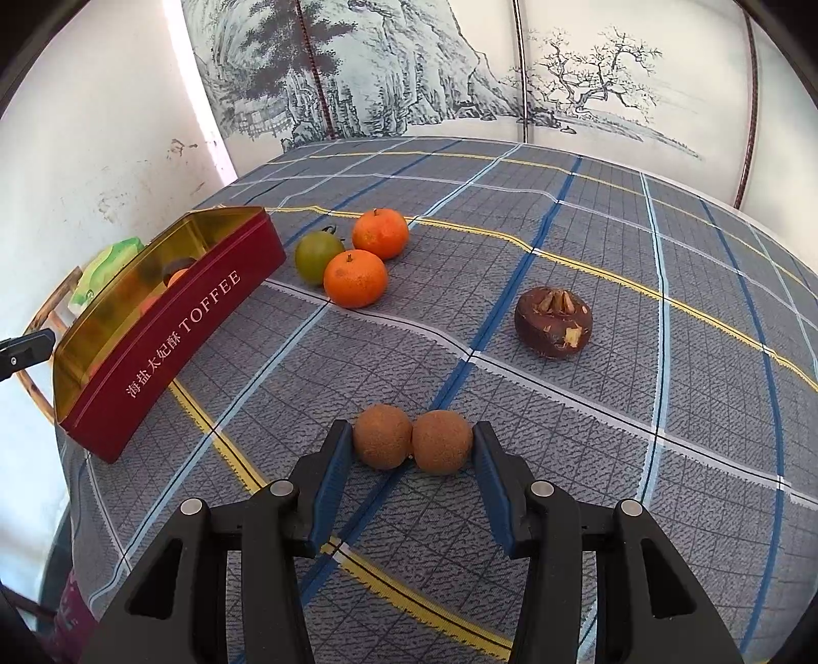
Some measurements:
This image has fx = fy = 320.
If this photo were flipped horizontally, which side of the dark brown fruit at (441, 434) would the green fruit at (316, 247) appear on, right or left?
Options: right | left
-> right
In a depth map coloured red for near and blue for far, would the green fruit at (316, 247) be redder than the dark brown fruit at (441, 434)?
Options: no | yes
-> no
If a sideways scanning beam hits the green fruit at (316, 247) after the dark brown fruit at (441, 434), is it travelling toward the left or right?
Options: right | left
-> left
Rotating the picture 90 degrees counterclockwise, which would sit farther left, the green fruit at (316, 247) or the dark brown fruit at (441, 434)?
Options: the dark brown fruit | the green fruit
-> the green fruit
